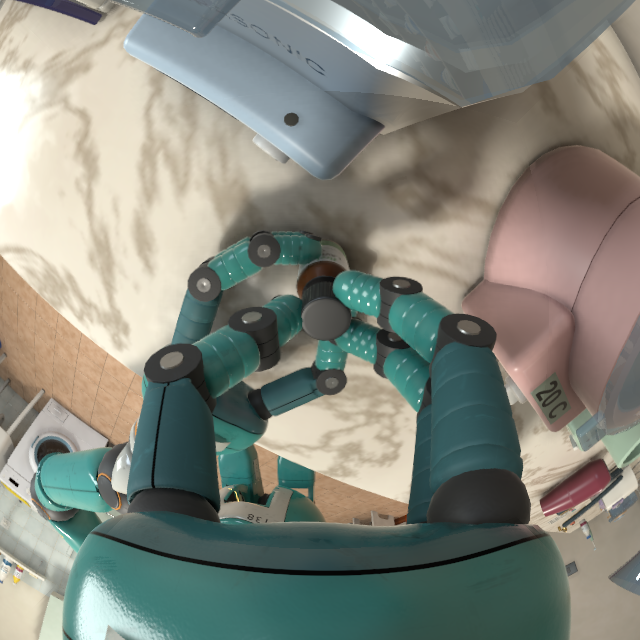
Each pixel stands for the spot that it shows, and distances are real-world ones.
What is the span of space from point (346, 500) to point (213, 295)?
8.065 ft

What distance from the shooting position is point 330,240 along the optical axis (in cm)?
17.4

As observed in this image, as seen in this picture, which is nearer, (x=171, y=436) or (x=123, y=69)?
(x=171, y=436)

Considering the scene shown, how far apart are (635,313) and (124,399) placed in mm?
2037

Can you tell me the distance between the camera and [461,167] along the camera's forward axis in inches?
5.92

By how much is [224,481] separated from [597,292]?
95.1 centimetres

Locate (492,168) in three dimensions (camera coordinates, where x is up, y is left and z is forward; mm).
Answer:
(98, -112, 148)

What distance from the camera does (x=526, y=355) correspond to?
0.13 m

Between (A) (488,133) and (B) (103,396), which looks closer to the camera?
(A) (488,133)

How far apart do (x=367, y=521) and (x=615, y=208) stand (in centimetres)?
307.7

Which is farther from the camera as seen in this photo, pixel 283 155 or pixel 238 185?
pixel 238 185

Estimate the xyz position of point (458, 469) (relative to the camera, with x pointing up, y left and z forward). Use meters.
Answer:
(-0.026, -0.024, 0.041)

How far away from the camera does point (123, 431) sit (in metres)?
1.69

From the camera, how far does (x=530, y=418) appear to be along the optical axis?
0.28 metres

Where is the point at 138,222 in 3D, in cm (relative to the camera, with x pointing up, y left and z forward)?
(6.8, 12.7, 16.9)

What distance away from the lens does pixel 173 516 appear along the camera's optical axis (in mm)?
36

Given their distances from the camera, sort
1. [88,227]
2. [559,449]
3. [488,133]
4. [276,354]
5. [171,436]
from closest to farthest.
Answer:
[171,436], [276,354], [488,133], [88,227], [559,449]

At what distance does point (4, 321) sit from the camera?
3.989ft

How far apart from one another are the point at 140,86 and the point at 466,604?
24.6 cm

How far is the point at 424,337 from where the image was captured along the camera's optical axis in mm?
83

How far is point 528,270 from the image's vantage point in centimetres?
14.2

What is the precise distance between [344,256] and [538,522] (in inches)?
43.01

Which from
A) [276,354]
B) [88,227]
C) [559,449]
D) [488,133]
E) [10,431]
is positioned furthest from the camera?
[10,431]
